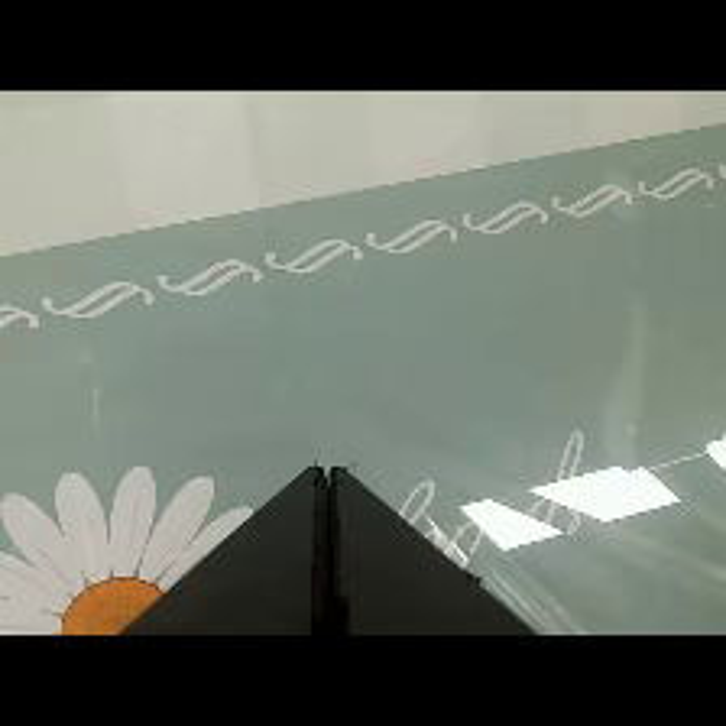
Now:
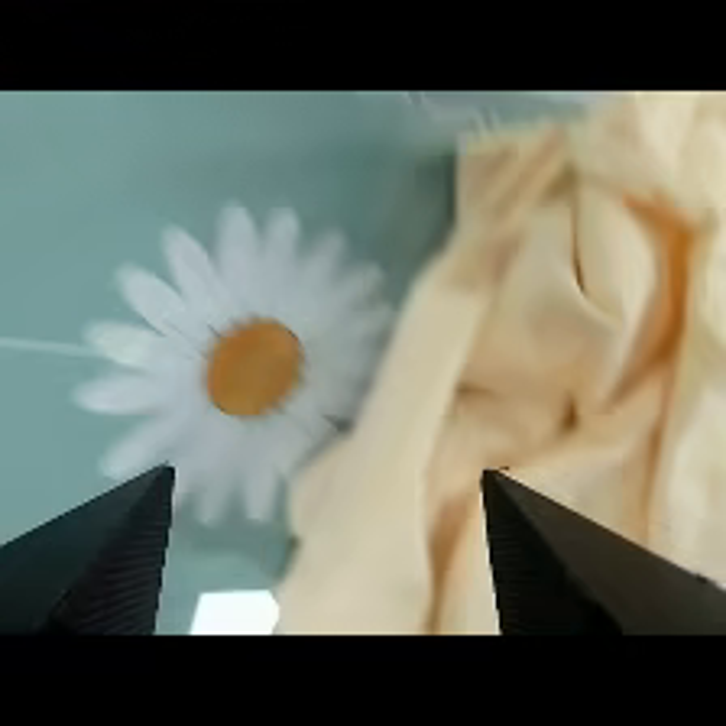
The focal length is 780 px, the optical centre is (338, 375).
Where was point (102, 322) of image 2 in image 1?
out of view
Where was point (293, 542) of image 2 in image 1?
out of view
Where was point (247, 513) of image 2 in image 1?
out of view
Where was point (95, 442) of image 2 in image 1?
out of view
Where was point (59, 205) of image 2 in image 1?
out of view
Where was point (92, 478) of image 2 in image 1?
out of view
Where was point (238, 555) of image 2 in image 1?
out of view
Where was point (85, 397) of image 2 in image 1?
out of view
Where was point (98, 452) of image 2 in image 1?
out of view
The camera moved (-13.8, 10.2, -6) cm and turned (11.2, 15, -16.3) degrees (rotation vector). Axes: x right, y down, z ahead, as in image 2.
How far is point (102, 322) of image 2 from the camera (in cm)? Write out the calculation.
Same point in image 1: out of view, so can't triangulate
Estimated depth: about 25.2 cm
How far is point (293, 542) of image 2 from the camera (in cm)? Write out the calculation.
Same point in image 1: out of view, so can't triangulate
Estimated depth: about 30.0 cm
